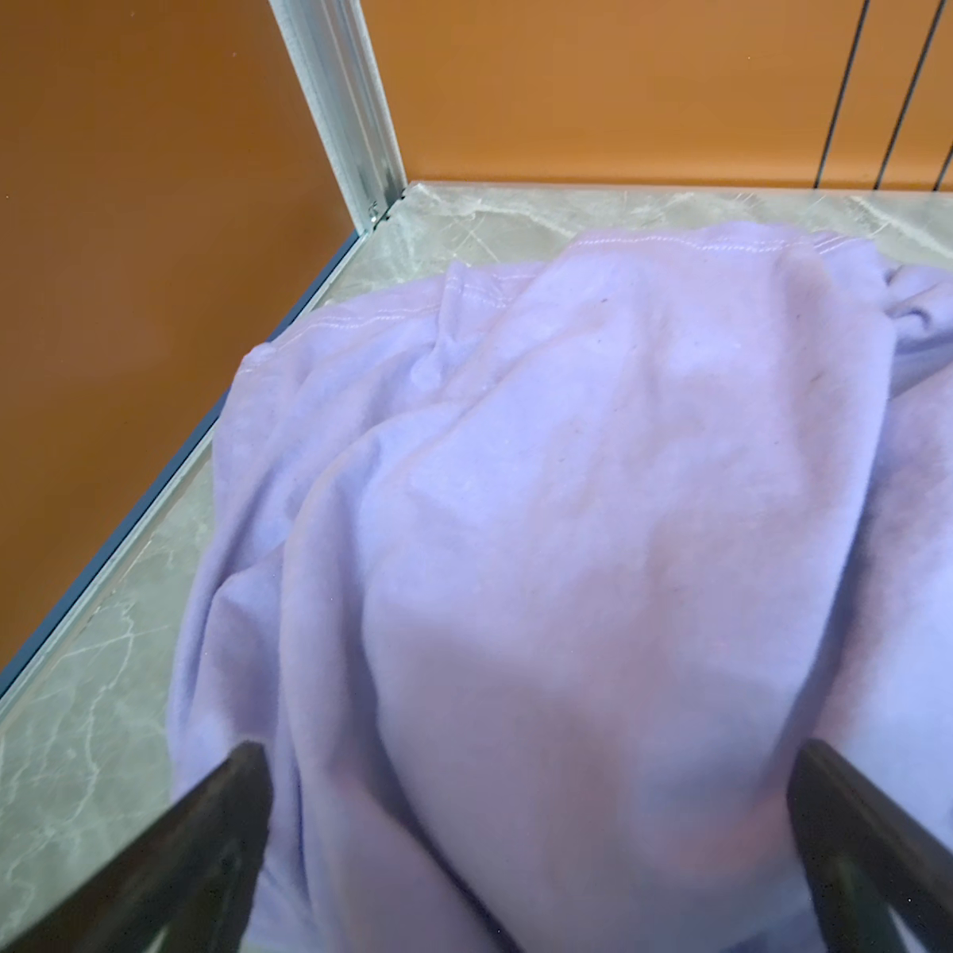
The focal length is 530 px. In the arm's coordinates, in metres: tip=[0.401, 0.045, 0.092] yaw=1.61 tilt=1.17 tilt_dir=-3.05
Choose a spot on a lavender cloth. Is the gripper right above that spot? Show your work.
Lavender cloth: at (650, 507)
Spot straight below the gripper: (545, 810)
Error right in the picture ~ 0.033 m
Error up in the picture ~ 0.076 m
Picture right, in the arm's axes = (cos(yaw), sin(yaw)) = (cos(1.61), sin(1.61)) = (-0.039, 0.999)
Picture up, in the arm's axes = (-sin(yaw), cos(yaw)) = (-0.999, -0.039)
Move = error right * picture right + error up * picture up = 0.033 * (-0.039, 0.999) + 0.076 * (-0.999, -0.039) = (-0.077, 0.030) m
Goal = tip + move = (0.401, 0.045) + (-0.077, 0.030) = (0.324, 0.075) m
Distance to move = sqrt((-0.077)**2 + 0.030**2) = 0.083 m
Lined up (within 0.02 m)? 0.083 >= 0.02, so no
